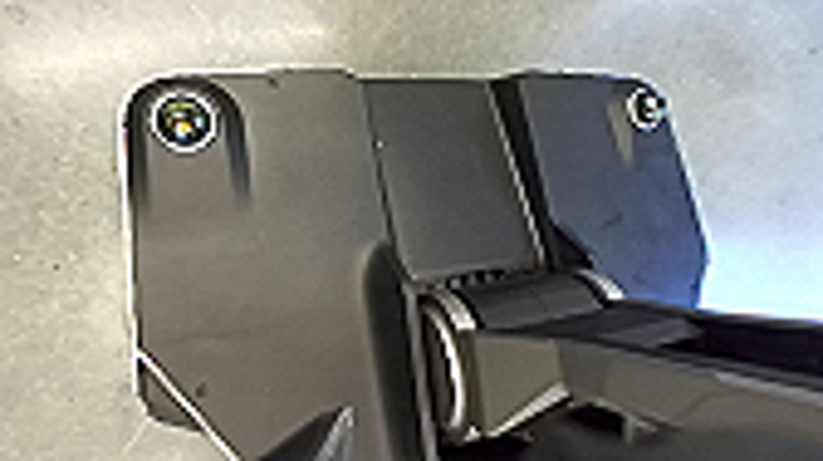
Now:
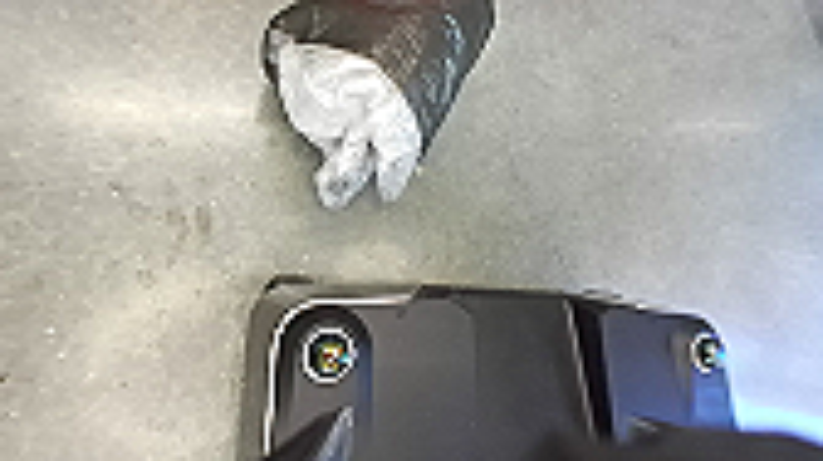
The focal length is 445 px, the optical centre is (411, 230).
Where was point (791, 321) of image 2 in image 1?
[764, 132]
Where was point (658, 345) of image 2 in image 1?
[590, 107]
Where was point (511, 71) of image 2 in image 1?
out of view
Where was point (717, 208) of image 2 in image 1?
[674, 19]
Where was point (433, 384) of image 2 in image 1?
[322, 154]
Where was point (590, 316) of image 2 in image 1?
[511, 87]
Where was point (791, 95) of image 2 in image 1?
out of view
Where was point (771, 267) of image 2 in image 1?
[739, 77]
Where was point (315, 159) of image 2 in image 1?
out of view
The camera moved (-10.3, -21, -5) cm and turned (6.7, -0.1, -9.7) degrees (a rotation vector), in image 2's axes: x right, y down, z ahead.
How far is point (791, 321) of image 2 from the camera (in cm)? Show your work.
Same point in image 1: (764, 132)
Lens distortion: small
Corrected for the turn = (764, 132) rotated by (-6.7, 0.1, 9.7) degrees = (768, 245)
Shift in y = 245 - 321 = -76 px
Pixels from centre = 245 - 230 = 15 px
Depth = (focal length · move down - pixels from centre · move ahead) / shift = (445 · (-21) - 15 · (-5)) / (-76) = (-9345 - (-75)) / (-76) = -9270 / (-76) = 122.0 cm
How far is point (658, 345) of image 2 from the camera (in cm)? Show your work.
Same point in image 1: (590, 107)
Lens distortion: small
Corrected for the turn = (590, 107) rotated by (-6.7, 0.1, 9.7) degrees = (601, 192)
Shift in y = 192 - 345 = -153 px
Pixels from centre = 192 - 230 = -38 px
Depth = (focal length · move down - pixels from centre · move ahead) / shift = (445 · (-21) - (-38) · (-5)) / (-153) = (-9345 - 190) / (-153) = -9535 / (-153) = 62.3 cm
